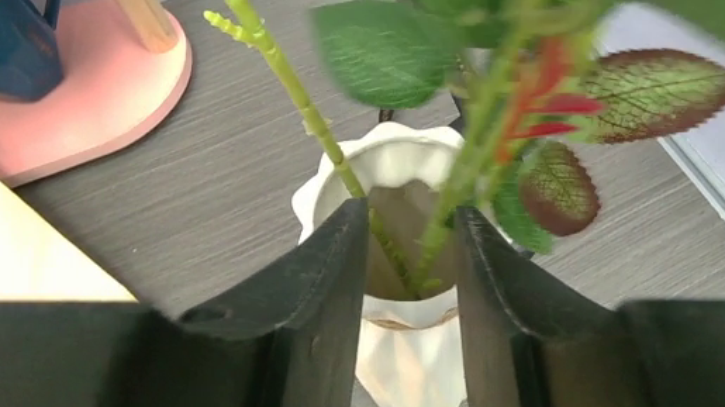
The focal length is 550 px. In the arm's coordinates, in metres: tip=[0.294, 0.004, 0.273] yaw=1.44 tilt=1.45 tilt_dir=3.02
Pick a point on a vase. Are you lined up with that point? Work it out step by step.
Vase: at (403, 197)
Going straight down, the gripper lands at: (419, 275)
Offset right in the image: about -0.006 m
Offset up in the image: about 0.027 m
Image right, in the arm's axes = (cos(yaw), sin(yaw)) = (cos(1.44), sin(1.44)) = (0.130, 0.991)
Image up, in the arm's axes = (-sin(yaw), cos(yaw)) = (-0.991, 0.130)
Move = offset right * image right + offset up * image up = -0.006 * (0.130, 0.991) + 0.027 * (-0.991, 0.130) = (-0.028, -0.002) m
Goal = tip + move = (0.294, 0.004) + (-0.028, -0.002) = (0.266, 0.002) m
Distance to move = sqrt((-0.028)^2 + (-0.002)^2) = 0.028 m
Lined up (within 0.02 m)? 0.028 >= 0.02, so no
